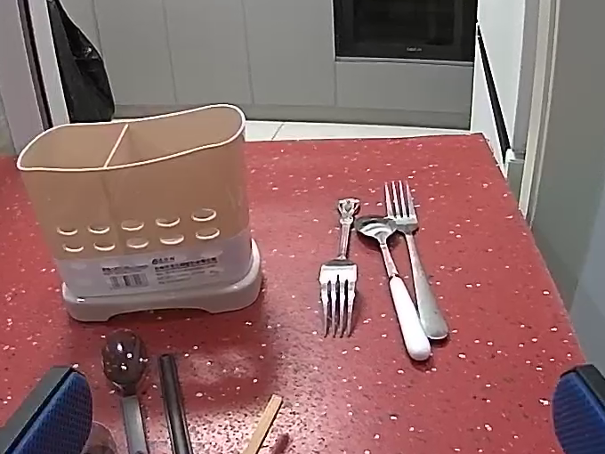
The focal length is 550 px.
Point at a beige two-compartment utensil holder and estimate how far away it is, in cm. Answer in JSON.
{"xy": [144, 216], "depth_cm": 35.0}
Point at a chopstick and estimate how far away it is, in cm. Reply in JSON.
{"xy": [268, 417], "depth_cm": 28.9}
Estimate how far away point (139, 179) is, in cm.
33.3
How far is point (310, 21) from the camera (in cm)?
195.7
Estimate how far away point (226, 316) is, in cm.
39.5
